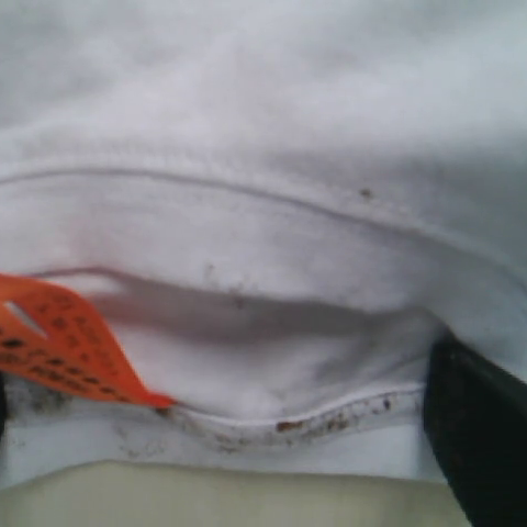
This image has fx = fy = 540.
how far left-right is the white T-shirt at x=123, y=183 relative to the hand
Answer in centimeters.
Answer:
Left by 1.7 centimeters
